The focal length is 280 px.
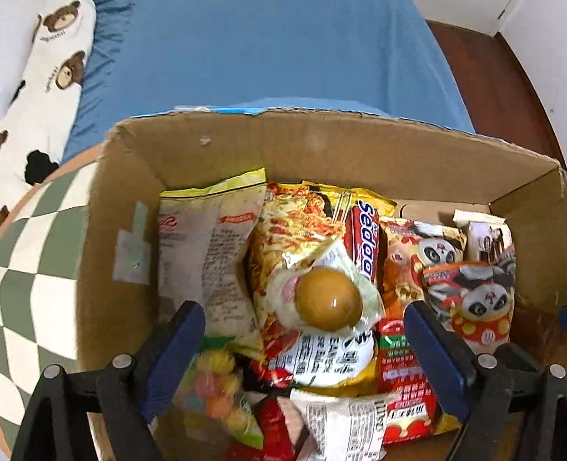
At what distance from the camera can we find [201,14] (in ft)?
2.057

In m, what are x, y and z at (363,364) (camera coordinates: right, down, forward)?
(0.059, 0.102, 0.187)

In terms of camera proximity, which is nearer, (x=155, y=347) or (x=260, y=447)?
(x=155, y=347)

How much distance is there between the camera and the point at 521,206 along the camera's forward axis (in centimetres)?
19.4

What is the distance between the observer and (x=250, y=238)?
0.189 m

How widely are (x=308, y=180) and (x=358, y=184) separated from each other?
0.040 metres

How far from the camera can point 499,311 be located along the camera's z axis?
5.90 inches

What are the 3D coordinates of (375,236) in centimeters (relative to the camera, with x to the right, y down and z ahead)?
(6.8, 0.5, 19.9)

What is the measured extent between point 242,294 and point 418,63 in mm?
709

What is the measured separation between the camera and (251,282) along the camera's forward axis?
0.186 meters

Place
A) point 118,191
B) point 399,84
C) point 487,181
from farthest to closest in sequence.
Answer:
1. point 399,84
2. point 487,181
3. point 118,191

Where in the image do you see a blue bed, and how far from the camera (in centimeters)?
(264, 44), 59.1 centimeters

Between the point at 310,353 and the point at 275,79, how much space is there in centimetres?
57.7

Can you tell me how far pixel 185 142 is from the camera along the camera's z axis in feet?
0.482

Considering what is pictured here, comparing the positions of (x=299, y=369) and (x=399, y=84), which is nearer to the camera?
(x=299, y=369)

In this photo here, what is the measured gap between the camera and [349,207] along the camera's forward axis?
199mm

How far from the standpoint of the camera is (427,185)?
20.2 centimetres

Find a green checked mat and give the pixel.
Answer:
(23, 281)

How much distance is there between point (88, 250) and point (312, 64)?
625 mm
